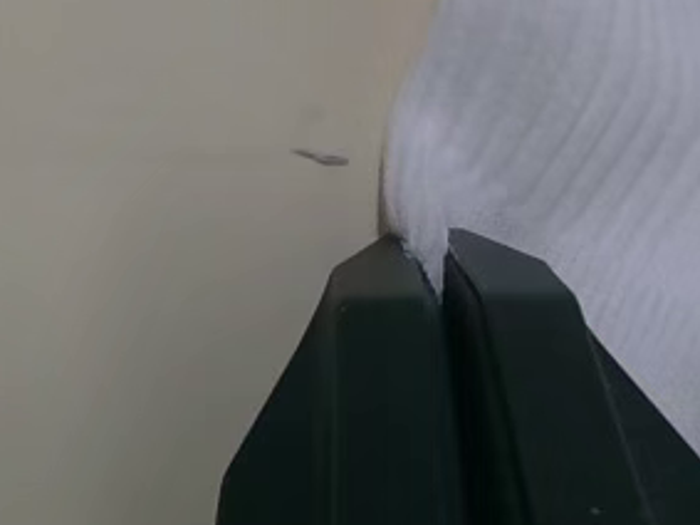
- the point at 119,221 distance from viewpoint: 98 mm.
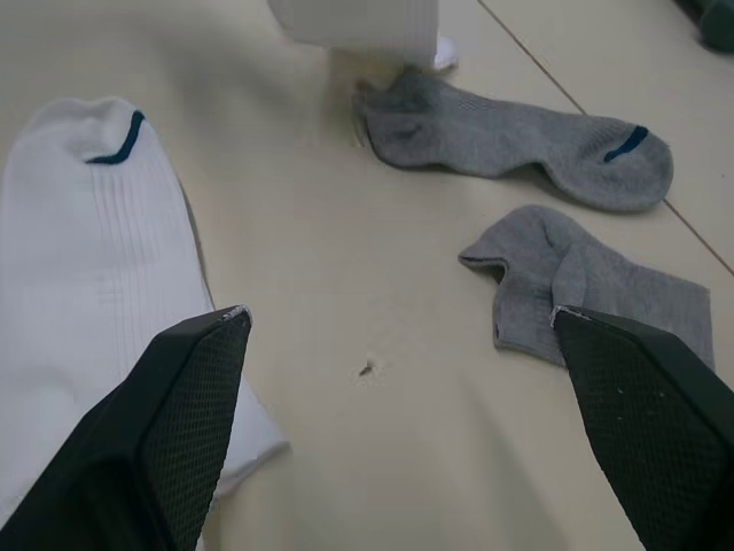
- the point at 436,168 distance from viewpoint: 266 mm.
